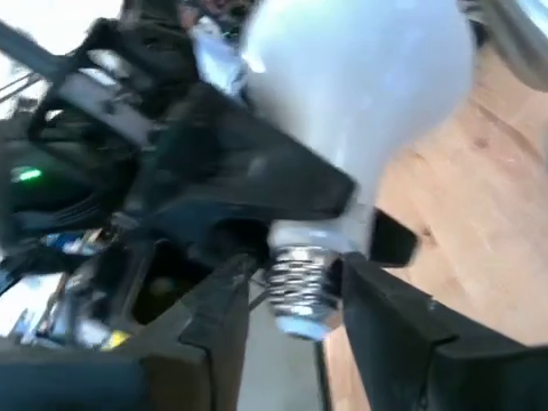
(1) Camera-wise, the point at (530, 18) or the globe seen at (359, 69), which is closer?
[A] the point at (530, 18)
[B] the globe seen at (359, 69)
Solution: [B] the globe seen at (359, 69)
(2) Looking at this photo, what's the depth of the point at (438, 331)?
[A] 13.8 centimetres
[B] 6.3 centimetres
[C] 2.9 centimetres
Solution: [B] 6.3 centimetres
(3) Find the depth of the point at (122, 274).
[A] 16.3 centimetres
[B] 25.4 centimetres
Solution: [A] 16.3 centimetres
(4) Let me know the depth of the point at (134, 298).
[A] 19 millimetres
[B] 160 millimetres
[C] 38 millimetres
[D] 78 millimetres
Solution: [B] 160 millimetres
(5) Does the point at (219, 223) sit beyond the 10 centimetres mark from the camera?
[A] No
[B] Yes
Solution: [B] Yes
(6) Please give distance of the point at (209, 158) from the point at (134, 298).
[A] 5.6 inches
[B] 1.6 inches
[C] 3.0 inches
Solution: [C] 3.0 inches
